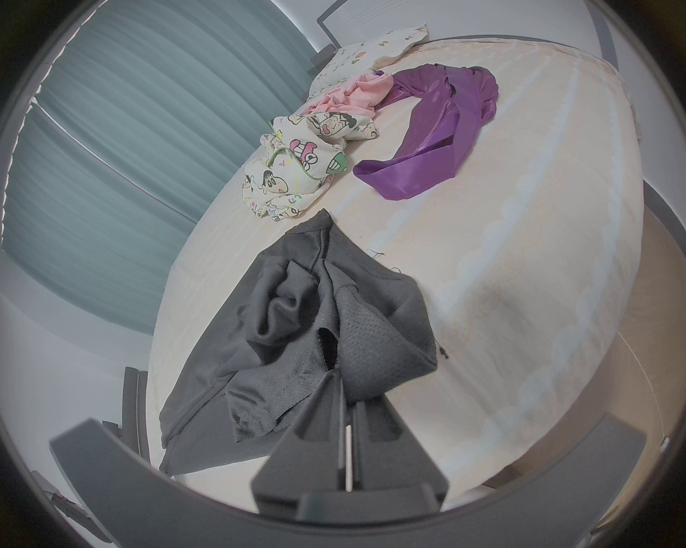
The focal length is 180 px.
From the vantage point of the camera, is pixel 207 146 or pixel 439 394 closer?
pixel 439 394

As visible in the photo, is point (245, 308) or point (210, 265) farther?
point (210, 265)

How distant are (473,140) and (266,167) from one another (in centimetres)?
26.3

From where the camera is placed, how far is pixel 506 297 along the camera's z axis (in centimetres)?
8.8

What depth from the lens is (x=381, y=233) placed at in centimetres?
16.1

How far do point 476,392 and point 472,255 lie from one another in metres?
0.09

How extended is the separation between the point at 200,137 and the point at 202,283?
1351 mm

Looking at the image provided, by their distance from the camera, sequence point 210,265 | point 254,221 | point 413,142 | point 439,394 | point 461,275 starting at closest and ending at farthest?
point 439,394 → point 461,275 → point 413,142 → point 254,221 → point 210,265

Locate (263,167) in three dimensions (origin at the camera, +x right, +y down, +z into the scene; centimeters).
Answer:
(-11.5, -15.6, 23.5)

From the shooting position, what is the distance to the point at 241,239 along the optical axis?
343 millimetres

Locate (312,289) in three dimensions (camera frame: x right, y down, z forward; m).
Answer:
(-0.026, 0.013, 0.159)

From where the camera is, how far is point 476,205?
119mm

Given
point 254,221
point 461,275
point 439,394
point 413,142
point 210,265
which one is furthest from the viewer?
point 210,265

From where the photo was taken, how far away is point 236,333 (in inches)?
8.23

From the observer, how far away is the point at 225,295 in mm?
284

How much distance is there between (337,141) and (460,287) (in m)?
0.25

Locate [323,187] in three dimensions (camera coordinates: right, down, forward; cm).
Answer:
(-2.6, -11.7, 23.5)

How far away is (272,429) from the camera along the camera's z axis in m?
0.12

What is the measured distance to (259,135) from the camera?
115.7cm

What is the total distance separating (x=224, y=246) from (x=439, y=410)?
0.48 metres

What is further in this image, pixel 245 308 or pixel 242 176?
pixel 242 176

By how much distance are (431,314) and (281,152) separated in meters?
0.26

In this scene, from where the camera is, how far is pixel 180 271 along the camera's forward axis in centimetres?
71.1
